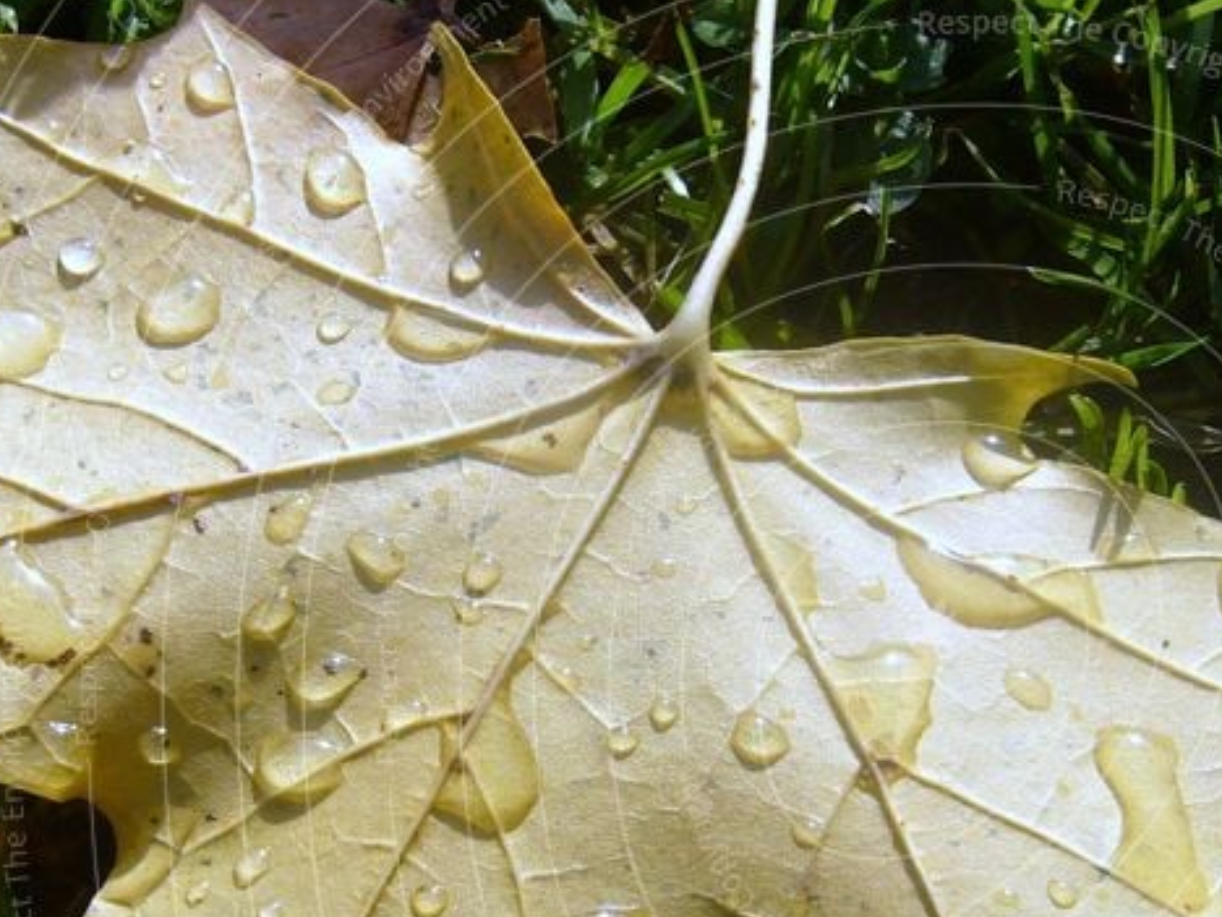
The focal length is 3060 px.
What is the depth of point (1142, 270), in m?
0.266
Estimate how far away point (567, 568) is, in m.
0.231
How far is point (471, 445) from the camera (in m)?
0.233
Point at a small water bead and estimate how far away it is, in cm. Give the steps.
Pixel: (1152, 816)
Edges: (1124, 727), (1181, 910)
Size in the image = √((1181 - 1124)² + (910 - 727)²) = 192 px
True size ≈ 1.4 cm
Distance = focal length × true size / size in the image = 3060 × 1.4 / 192 = 22.3 cm
